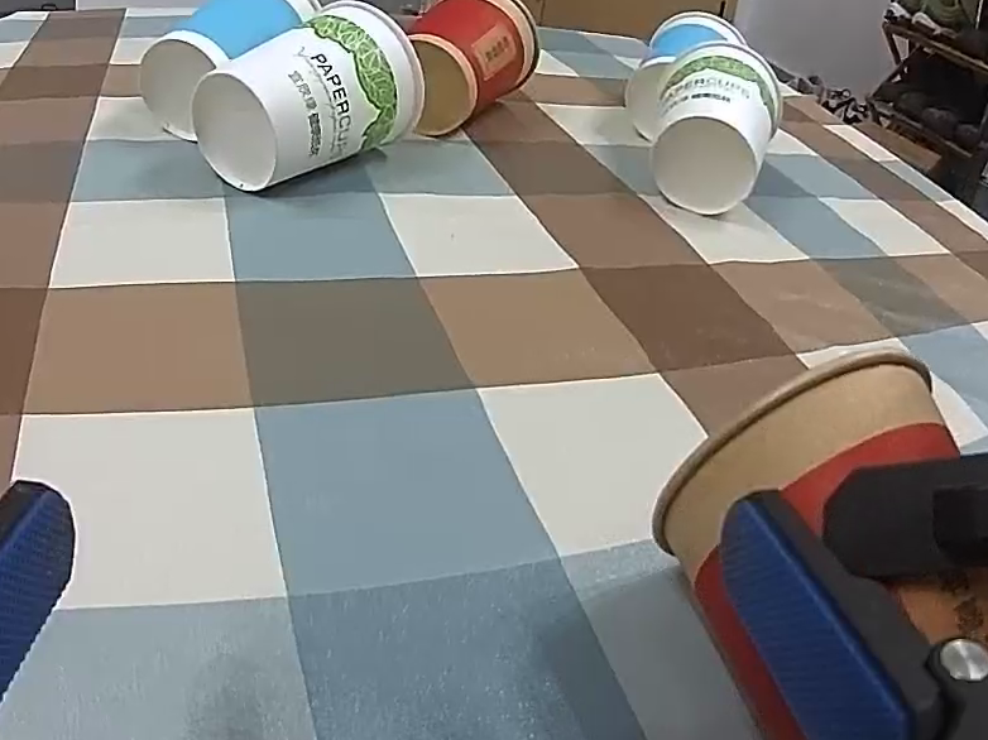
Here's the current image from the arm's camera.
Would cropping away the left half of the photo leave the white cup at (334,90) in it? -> no
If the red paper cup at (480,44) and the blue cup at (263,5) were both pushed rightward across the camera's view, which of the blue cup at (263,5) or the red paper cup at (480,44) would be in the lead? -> the red paper cup
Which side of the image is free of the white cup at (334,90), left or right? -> right
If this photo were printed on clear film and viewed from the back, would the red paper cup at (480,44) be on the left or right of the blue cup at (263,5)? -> left
